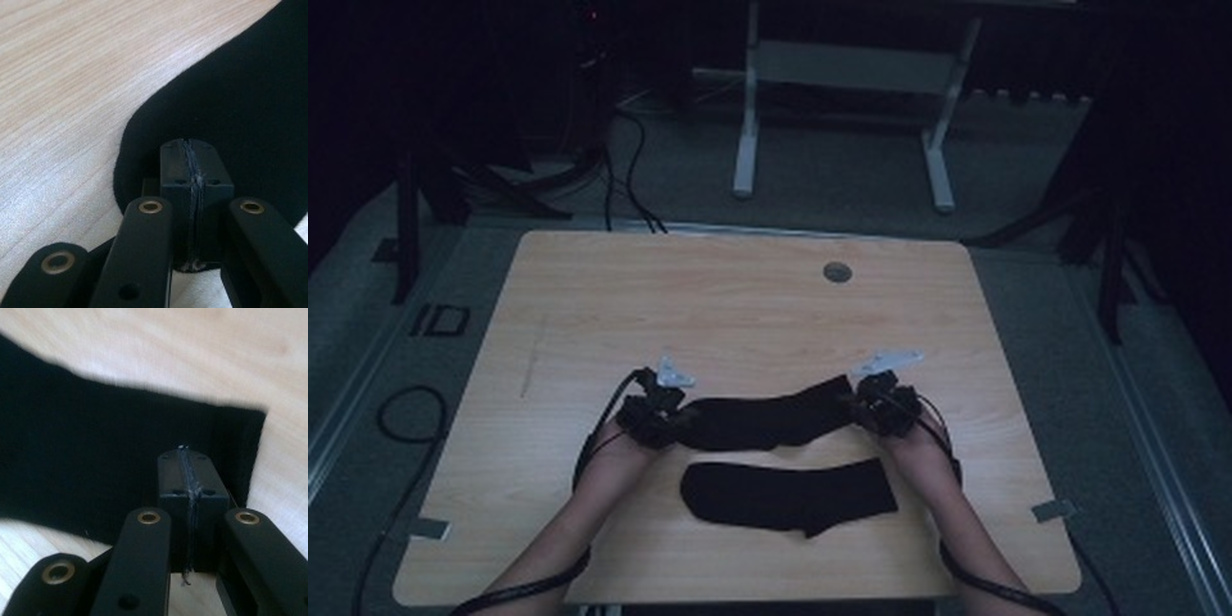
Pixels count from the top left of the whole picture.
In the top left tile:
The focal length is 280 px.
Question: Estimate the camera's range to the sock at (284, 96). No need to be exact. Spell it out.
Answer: twelve centimetres

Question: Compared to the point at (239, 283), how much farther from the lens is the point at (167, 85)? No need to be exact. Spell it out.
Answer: six centimetres

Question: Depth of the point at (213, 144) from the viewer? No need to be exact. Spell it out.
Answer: eleven centimetres

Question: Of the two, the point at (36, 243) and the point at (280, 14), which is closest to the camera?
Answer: the point at (36, 243)

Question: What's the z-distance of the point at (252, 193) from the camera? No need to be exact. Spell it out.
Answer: ten centimetres

